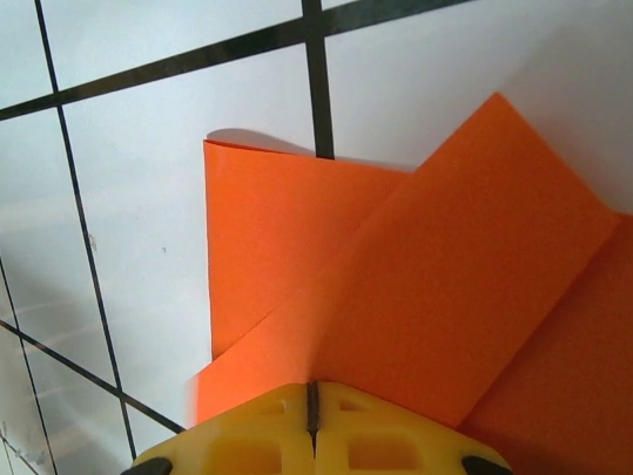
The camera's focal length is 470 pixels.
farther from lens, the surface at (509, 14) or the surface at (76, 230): the surface at (76, 230)
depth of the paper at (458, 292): 6.7 centimeters
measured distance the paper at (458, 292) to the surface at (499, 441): 2.4 centimeters
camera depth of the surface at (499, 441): 7.0 centimeters
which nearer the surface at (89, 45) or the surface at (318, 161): the surface at (318, 161)
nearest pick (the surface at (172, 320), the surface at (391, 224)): the surface at (391, 224)
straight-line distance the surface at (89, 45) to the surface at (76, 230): 6.1 centimeters
